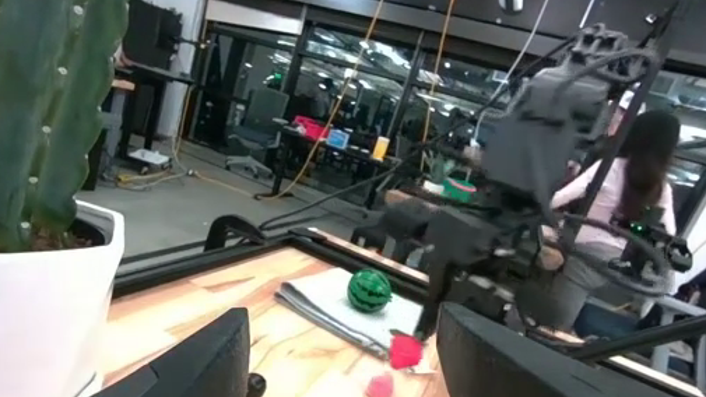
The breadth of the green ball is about 5.9 cm.
